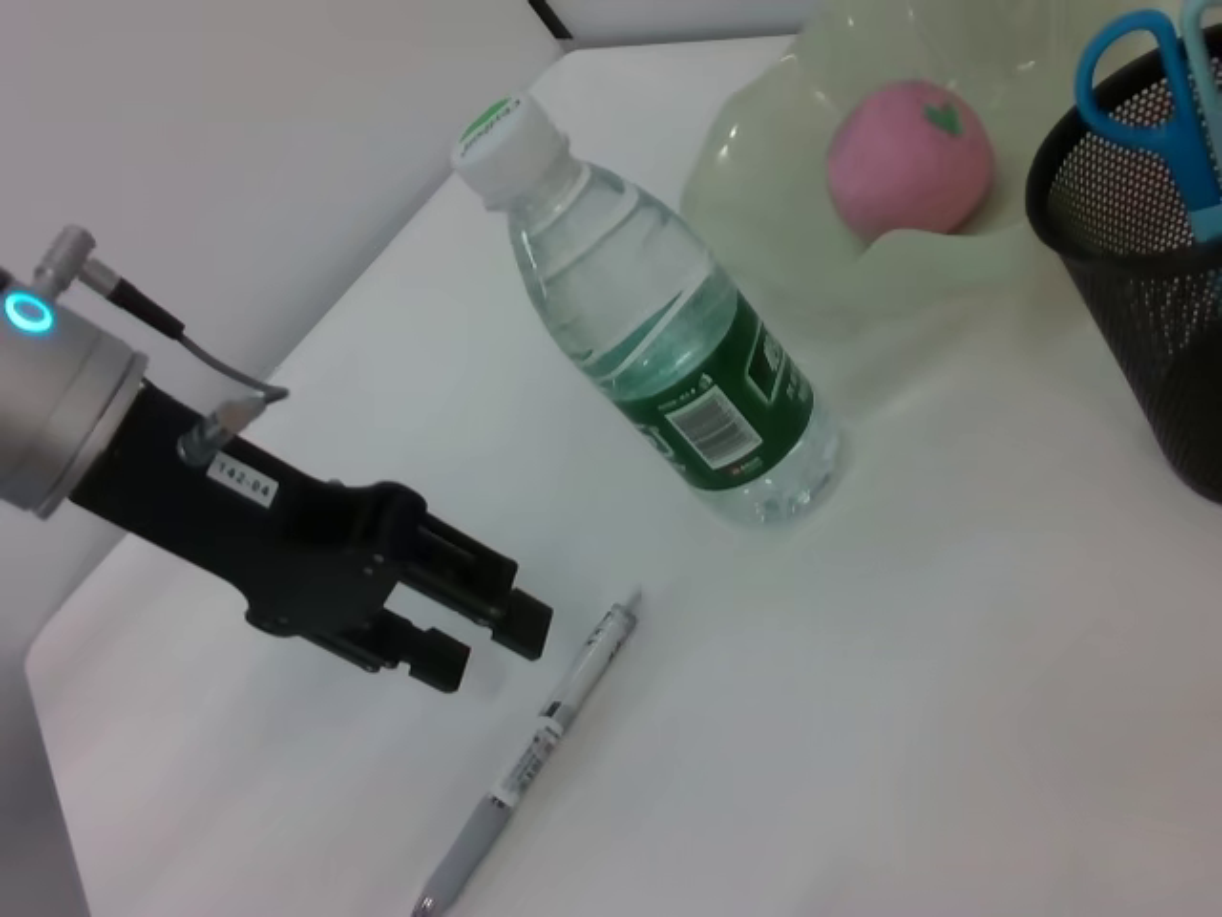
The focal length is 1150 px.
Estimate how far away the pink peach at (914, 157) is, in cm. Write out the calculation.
True size ~ 6.5 cm
Edge pixels: (827, 169), (996, 147)
Size in pixels = sqrt((996 - 827)**2 + (169 - 147)**2) = 170 px
Depth = focal length * true size / size in pixels = 1150 * 6.5 / 170 = 44.0 cm
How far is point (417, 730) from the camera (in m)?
0.485
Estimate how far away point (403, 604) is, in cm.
55.4
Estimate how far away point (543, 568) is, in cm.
50.4
